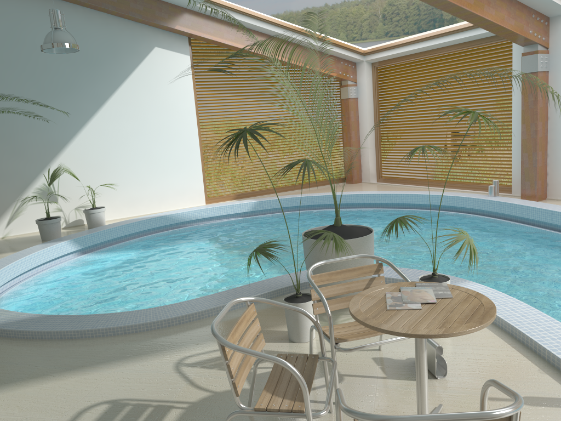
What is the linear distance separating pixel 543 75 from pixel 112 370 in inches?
316

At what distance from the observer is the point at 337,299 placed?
3.21m

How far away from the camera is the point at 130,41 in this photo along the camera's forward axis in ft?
32.1

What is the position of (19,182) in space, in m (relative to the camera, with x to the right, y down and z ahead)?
(-4.85, -0.51, 9.04)

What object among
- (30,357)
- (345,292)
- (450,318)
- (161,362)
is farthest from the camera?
(30,357)

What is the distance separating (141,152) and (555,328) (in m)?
8.49

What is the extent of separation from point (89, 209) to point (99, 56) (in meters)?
2.99

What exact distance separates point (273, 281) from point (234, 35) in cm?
723

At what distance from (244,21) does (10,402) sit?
8.90m

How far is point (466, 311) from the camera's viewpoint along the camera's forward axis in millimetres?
2296

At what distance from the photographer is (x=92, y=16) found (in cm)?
937

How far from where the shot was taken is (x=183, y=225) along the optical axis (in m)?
10.0

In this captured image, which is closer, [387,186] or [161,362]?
[161,362]

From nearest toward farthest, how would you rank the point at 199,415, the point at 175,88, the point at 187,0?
the point at 199,415 → the point at 187,0 → the point at 175,88

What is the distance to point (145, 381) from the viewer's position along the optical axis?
10.9ft

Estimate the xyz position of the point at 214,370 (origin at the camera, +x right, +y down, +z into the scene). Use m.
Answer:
(-0.46, 1.12, 3.40)

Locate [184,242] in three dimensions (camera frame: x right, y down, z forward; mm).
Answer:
(-1716, 562, 8673)

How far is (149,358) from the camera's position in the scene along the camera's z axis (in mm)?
3662

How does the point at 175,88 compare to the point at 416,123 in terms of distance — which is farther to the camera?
the point at 416,123

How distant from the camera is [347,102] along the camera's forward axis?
40.7 feet

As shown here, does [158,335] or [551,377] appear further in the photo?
[158,335]

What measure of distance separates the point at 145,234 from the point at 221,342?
767 cm

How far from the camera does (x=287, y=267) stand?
663cm
